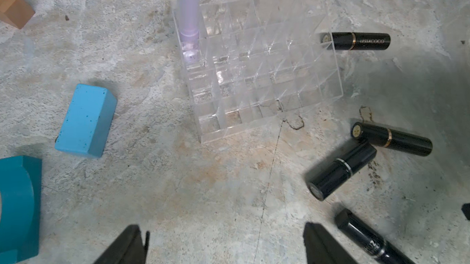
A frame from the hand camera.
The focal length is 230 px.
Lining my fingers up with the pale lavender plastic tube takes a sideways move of 23 mm to the left.
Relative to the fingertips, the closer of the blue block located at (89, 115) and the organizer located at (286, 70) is the blue block.
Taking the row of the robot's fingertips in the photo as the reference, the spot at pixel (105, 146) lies above it.
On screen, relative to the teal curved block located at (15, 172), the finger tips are lower.
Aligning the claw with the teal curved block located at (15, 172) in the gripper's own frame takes 169 mm to the left and 40 mm down.
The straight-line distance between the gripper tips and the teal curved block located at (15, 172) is 191 mm.
